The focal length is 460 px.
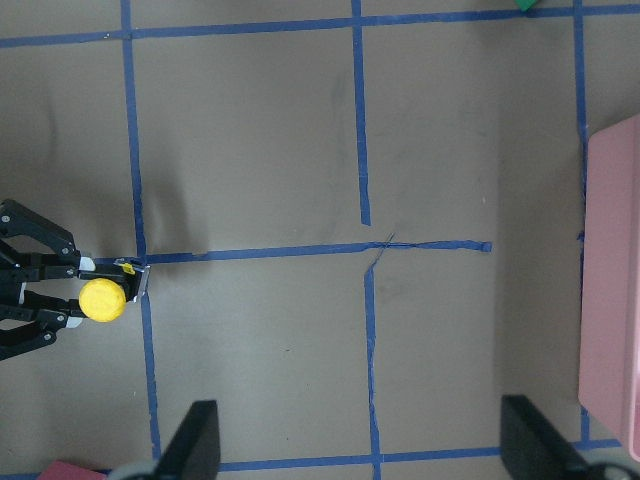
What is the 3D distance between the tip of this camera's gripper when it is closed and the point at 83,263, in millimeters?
311

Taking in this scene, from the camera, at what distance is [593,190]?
49.2cm

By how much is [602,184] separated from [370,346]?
0.29 m

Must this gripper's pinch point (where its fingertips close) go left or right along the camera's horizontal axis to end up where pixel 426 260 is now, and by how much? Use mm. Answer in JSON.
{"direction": "right", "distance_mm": 102}

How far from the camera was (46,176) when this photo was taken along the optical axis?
0.49m

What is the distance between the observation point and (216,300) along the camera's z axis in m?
0.51

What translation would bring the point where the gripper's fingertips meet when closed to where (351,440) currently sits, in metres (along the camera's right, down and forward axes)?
(0.021, 0.163, 0.356)

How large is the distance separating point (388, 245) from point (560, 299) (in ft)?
0.66

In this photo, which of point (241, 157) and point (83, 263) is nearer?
point (83, 263)

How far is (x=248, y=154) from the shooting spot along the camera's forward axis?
0.50m

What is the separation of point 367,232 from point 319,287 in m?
0.08

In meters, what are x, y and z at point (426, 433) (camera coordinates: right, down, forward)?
(0.117, 0.214, 0.517)

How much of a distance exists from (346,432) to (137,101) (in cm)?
42.4

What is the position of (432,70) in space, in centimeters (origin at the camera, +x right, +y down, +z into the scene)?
(11.8, -18.3, 49.4)

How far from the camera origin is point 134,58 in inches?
19.22

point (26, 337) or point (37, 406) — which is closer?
point (26, 337)

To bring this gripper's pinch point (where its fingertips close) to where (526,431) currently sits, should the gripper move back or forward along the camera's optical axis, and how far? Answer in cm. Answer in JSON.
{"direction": "back", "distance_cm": 3.4}

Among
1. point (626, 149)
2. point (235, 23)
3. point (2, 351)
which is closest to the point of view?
point (2, 351)

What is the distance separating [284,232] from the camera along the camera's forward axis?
19.76 inches

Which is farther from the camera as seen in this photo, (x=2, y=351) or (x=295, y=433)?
(x=295, y=433)

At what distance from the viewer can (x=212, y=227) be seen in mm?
500

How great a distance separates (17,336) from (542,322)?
0.51 metres

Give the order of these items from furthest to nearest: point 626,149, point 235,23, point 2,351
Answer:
point 235,23 → point 626,149 → point 2,351

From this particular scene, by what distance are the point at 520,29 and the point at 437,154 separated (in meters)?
0.16

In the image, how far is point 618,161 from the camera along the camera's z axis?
0.44 meters

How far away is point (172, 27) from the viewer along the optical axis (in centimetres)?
48.7

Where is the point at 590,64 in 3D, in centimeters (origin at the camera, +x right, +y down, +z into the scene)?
(28.9, -19.1, 49.6)
